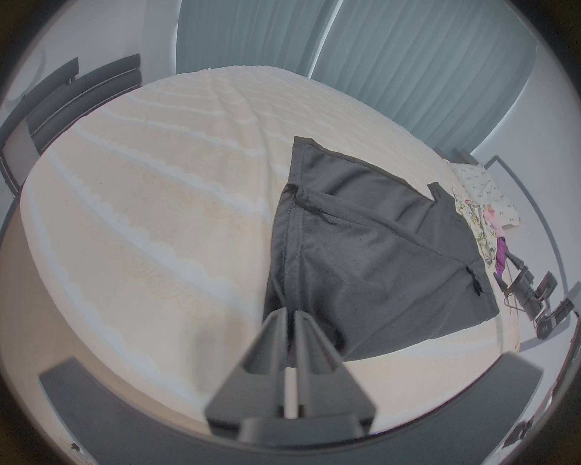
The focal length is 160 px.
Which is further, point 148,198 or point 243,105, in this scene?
point 243,105

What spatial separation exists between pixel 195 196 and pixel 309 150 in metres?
0.166

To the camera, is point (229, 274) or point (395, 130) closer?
point (229, 274)

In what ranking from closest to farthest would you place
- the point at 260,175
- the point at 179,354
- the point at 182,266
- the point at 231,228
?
the point at 179,354
the point at 182,266
the point at 231,228
the point at 260,175

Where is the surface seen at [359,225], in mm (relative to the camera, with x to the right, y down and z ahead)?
(72, -8, 156)

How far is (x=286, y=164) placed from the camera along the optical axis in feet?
0.640

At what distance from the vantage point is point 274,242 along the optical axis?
129 millimetres

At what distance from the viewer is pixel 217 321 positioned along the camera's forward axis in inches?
3.57

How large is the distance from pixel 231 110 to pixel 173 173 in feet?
0.643

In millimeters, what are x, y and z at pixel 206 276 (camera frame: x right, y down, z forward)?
(-60, 31, 104)

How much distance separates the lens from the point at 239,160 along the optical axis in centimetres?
17.4

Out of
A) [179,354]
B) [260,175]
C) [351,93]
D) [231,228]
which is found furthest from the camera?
[351,93]

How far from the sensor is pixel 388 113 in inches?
42.27

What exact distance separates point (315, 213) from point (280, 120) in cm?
23.2

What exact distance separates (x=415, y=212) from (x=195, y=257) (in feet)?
1.036

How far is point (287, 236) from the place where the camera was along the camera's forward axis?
0.130 meters

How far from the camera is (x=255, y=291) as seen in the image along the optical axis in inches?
4.30

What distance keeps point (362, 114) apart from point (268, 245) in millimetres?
742

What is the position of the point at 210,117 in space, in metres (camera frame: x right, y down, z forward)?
(-0.136, -0.197, 0.213)

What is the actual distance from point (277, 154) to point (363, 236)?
15.2 cm

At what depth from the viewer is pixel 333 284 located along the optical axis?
11.5 centimetres

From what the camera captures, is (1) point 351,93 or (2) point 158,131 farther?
(1) point 351,93

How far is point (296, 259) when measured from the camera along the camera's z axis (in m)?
0.120
